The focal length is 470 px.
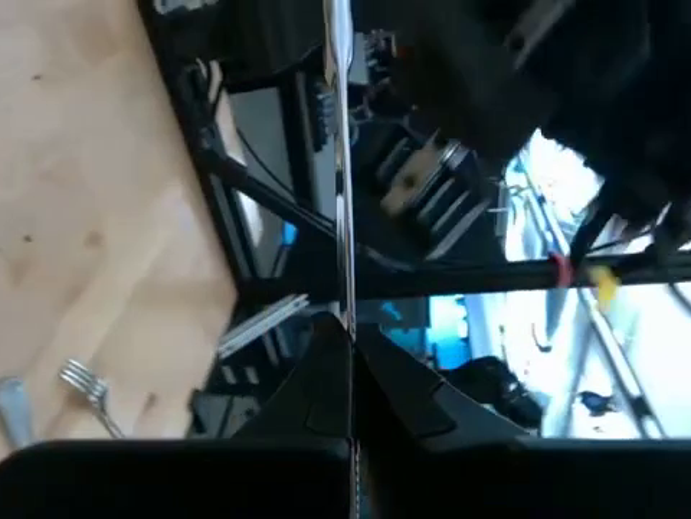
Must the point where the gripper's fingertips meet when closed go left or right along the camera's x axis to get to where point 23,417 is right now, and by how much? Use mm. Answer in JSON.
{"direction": "left", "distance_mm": 218}

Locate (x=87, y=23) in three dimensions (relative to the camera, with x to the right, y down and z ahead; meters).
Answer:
(-0.220, -0.201, 0.379)

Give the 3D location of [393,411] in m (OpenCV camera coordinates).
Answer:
(0.007, 0.022, 0.067)

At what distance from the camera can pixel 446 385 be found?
0.246ft

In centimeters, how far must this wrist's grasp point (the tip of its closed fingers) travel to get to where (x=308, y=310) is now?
59.8

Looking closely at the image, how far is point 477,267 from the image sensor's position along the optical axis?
0.659 m

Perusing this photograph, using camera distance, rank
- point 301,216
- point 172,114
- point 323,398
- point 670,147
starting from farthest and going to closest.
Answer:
point 301,216, point 172,114, point 670,147, point 323,398

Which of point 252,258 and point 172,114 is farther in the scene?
point 252,258

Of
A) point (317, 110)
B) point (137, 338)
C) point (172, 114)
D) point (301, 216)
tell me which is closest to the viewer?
point (137, 338)

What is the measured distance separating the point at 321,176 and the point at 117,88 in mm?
640

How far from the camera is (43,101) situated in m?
0.327

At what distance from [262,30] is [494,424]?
491 mm

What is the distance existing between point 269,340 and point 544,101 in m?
0.689

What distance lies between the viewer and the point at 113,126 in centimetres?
40.9

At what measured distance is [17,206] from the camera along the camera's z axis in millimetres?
300

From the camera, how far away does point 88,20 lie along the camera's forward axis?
381mm

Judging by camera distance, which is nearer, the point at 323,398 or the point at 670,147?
the point at 323,398

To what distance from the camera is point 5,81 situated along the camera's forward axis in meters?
0.294

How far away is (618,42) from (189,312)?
1.609 ft

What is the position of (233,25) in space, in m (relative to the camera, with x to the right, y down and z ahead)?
(-0.117, -0.246, 0.482)

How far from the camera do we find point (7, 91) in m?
0.295

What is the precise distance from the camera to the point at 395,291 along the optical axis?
2.200 feet

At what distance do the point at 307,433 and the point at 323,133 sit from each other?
38.17 inches

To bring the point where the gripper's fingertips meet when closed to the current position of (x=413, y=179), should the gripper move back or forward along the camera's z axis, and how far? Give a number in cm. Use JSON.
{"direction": "forward", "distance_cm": 8.6}

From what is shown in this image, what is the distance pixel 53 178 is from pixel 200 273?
25.6 cm

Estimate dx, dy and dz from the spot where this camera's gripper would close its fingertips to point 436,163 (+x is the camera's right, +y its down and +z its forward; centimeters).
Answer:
(3.6, -5.9, 8.3)

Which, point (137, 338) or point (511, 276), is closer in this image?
point (137, 338)
